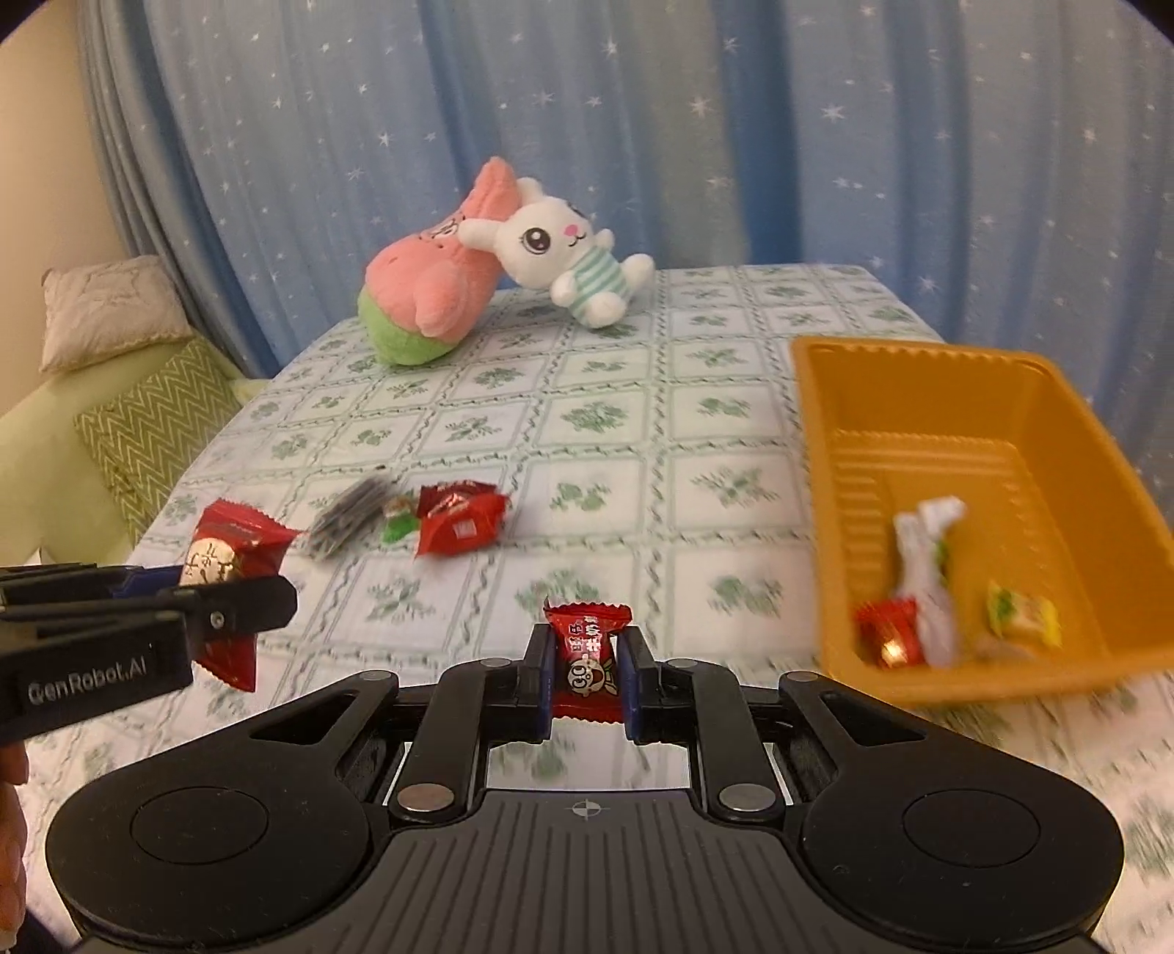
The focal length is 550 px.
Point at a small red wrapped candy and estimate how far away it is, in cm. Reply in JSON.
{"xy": [588, 654], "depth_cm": 12.5}
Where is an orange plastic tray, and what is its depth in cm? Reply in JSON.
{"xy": [830, 470], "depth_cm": 24.5}
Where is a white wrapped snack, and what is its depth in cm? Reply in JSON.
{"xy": [929, 580], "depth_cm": 22.8}
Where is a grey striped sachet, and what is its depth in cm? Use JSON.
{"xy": [349, 518], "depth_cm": 35.0}
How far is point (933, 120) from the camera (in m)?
0.496
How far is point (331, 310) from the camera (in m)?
1.077
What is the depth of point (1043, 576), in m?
0.237
